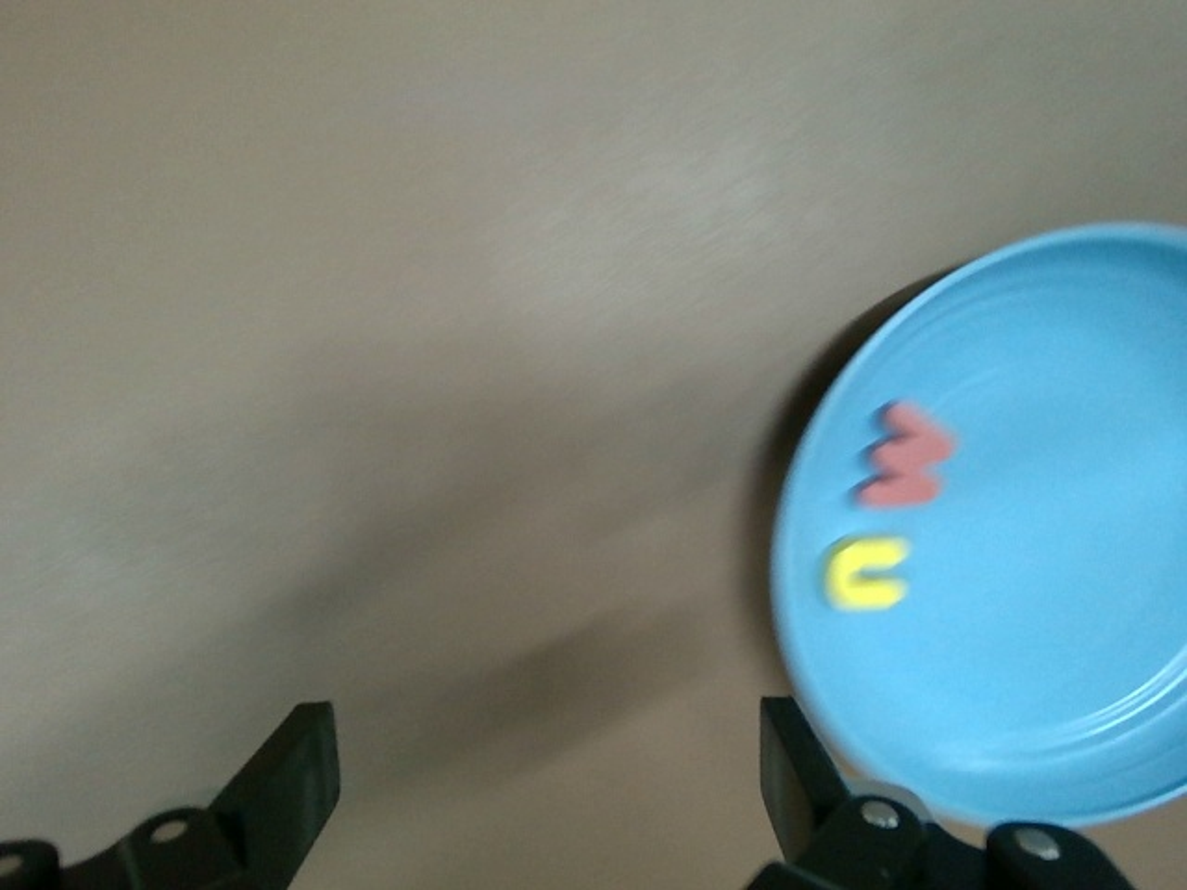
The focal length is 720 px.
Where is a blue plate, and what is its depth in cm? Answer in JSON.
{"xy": [1039, 557], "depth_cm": 24.8}
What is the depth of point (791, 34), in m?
0.22
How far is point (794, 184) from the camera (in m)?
0.23
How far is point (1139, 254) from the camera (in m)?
0.22
